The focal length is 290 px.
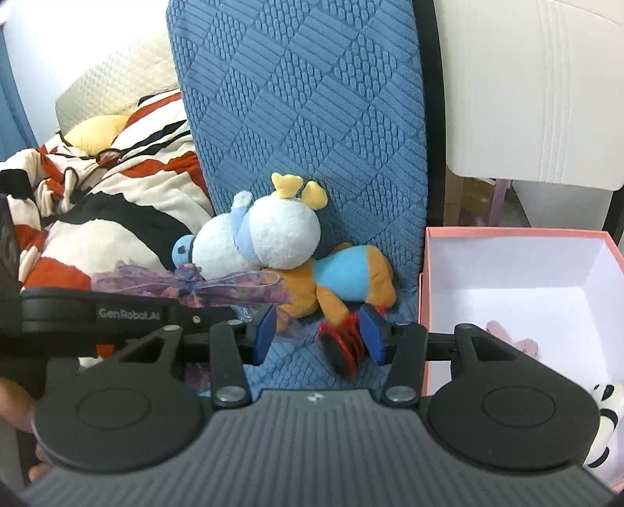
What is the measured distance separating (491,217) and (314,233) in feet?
2.499

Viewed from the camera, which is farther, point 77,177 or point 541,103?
point 77,177

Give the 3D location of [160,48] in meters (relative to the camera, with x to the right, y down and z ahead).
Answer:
(-0.644, -0.821, 0.830)

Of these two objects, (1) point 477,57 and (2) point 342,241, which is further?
(2) point 342,241

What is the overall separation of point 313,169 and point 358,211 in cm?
8.1

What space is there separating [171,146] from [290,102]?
0.409m

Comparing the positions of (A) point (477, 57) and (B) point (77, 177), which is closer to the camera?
(A) point (477, 57)

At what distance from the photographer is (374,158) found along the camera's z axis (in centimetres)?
32.5

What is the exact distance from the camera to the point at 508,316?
32.7 centimetres

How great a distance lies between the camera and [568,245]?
0.276 meters

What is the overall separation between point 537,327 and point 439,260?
0.564 ft

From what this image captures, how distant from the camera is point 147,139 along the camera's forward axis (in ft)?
2.395

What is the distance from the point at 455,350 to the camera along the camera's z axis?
0.082m

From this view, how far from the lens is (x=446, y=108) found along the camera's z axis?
0.260 meters

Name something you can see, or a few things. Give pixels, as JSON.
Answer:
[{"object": "pink box", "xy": [425, 296]}]

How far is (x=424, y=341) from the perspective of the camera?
84 millimetres

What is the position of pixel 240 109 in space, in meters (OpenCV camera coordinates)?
(-0.107, -0.194, 0.353)

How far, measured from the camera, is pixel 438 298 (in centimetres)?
37.4
